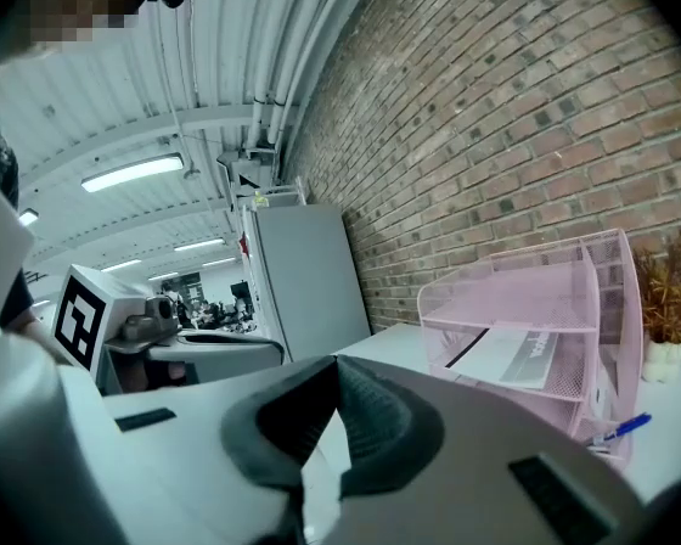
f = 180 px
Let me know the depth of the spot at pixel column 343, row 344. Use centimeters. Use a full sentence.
In camera coordinates, the spot at pixel column 343, row 344 has a depth of 97.7 centimeters.
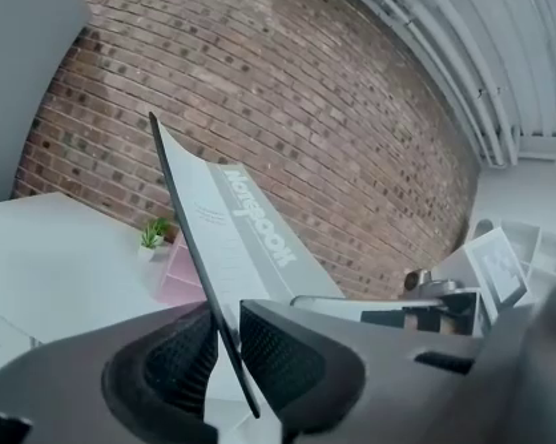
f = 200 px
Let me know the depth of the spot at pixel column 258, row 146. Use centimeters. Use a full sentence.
In camera coordinates, the spot at pixel column 258, row 146 has a depth of 80.5 centimeters.
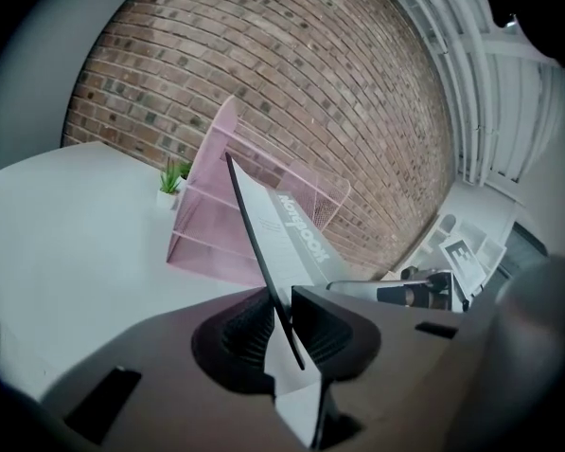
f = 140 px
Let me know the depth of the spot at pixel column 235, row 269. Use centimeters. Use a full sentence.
In camera coordinates, the spot at pixel column 235, row 269 has a depth of 30.2 centimeters.
